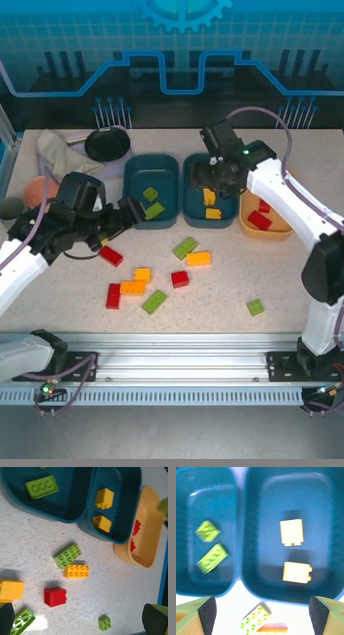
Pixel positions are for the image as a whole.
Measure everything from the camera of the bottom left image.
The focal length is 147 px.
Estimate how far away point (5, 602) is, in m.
0.258
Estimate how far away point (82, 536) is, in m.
0.382
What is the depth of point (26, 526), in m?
0.294
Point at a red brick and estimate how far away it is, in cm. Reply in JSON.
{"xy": [55, 597], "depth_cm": 30.7}
